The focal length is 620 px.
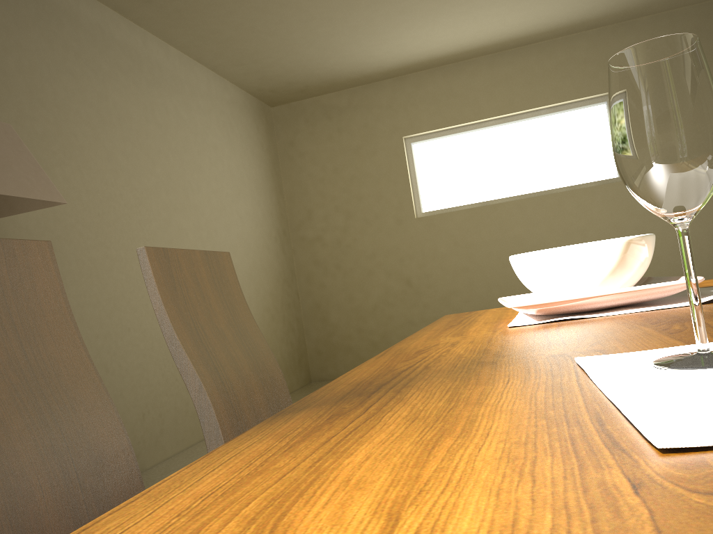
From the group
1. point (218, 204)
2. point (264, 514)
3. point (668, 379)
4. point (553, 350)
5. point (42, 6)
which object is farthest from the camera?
point (218, 204)

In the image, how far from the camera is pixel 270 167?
21.0 ft

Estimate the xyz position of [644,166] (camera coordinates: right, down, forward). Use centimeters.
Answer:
(20, -7, 43)

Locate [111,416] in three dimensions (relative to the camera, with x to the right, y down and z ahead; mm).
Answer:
(-329, 202, 831)

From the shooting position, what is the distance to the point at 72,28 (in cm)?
372

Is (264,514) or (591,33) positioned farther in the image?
(591,33)

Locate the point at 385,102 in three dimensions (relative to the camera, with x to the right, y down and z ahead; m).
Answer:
(0.30, -1.69, 6.35)

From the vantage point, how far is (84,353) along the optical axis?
0.85m

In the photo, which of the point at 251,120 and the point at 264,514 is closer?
the point at 264,514

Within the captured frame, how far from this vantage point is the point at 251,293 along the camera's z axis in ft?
18.0

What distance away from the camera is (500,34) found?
559cm

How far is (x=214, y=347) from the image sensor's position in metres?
1.18

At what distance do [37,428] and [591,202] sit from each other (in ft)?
18.9

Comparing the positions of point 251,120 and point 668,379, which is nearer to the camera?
point 668,379

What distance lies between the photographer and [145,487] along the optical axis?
11.0 ft

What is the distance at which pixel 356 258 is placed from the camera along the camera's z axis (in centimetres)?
643

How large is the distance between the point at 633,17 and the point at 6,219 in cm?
540

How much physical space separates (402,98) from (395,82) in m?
0.18

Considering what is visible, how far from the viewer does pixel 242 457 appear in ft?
1.25

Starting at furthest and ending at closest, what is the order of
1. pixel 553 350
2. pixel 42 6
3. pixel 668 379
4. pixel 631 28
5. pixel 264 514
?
1. pixel 631 28
2. pixel 42 6
3. pixel 553 350
4. pixel 668 379
5. pixel 264 514

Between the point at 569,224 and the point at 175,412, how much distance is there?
12.9 feet

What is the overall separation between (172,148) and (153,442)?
2.12 meters

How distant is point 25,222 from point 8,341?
2711 millimetres
